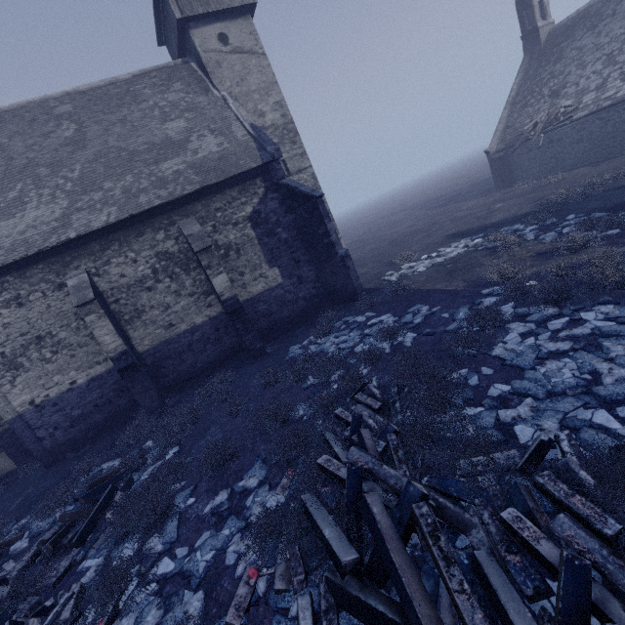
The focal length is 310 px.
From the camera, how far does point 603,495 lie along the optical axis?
322cm

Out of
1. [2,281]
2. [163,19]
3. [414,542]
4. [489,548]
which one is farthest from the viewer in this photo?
[163,19]

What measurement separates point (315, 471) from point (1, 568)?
8058 millimetres

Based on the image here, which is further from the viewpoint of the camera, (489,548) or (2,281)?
(2,281)

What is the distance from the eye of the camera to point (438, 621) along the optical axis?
288cm

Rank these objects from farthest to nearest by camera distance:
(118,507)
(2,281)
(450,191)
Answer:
(450,191) > (2,281) > (118,507)

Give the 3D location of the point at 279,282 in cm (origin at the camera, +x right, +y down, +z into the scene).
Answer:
(-146, -133, 1394)

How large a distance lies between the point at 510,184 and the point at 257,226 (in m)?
21.4

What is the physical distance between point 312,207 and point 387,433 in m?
10.2

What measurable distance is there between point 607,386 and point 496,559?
10.5 feet

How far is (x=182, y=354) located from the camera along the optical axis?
42.0 feet

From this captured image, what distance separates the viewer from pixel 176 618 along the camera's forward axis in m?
4.17

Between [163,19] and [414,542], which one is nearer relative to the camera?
[414,542]

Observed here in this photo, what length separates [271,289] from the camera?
45.4 feet

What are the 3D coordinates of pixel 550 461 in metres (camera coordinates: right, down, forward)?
(3.04, 1.91, 4.00)

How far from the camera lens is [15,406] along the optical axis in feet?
36.2

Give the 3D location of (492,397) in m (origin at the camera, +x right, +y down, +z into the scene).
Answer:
(3.09, 1.47, 5.36)

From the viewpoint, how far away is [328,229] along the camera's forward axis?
13133 millimetres

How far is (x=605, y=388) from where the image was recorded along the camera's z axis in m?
4.56

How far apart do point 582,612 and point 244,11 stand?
20817 mm

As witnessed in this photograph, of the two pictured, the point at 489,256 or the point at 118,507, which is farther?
the point at 489,256

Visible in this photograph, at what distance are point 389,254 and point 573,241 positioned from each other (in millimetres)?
11909

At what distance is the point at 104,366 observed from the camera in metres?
11.9
